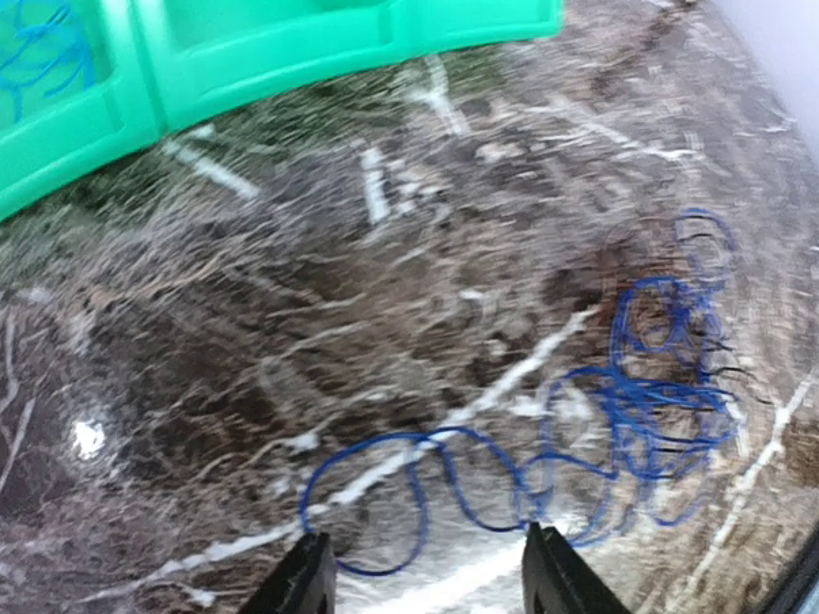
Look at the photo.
[request] Distance from the end of the fingers to the green three-part bin at pixel (289, 22), please. Use inches.
[reply] About 7.5 inches.
